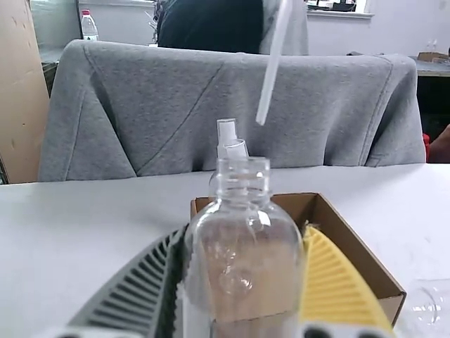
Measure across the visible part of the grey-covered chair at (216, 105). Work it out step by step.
Real size ≈ 54.7 cm
Edges: (49, 111), (416, 99)
Apparent size = √((416 − 49)² + (111 − 99)²) = 367 px
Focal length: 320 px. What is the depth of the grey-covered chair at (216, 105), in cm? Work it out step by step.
Distance from the camera = focal length × real size / apparent size = 320 × 54.7 / 367 = 47.7 cm
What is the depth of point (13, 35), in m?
0.989
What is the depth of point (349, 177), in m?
0.519
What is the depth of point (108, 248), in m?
0.364
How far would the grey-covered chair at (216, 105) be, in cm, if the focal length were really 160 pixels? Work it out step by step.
Distance from the camera = focal length × real size / apparent size = 160 × 54.7 / 367 = 23.8 cm
